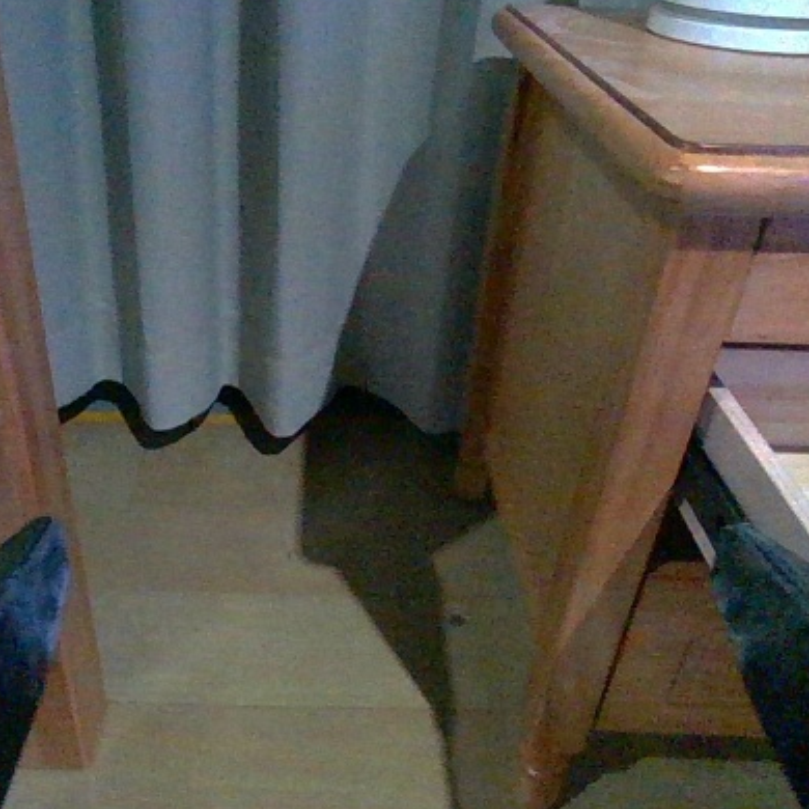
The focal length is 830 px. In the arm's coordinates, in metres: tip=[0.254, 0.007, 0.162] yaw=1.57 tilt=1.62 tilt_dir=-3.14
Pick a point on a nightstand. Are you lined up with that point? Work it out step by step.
Nightstand: at (621, 347)
Going straight down, the gripper lands: below the picture
Gap right in the picture ≈ 0.150 m
Gap up in the picture ≈ 0.295 m
Picture right, in the arm's axes = (cos(yaw), sin(yaw)) = (cos(1.57), sin(1.57)) = (0.001, 1.000)
Picture up, in the arm's axes = (-sin(yaw), cos(yaw)) = (-1.000, 0.001)
Move = gap right × picture right + gap up × picture up = 0.150 × (0.001, 1.000) + 0.295 × (-1.000, 0.001) = (-0.295, 0.150) m
Target = tip + move = (0.254, 0.007) + (-0.295, 0.150) = (-0.041, 0.157) m
Length of the move = √((-0.295)² + 0.150²) = 0.331 m
Lined up (within 0.02 m)? 0.331 ≥ 0.02, so no
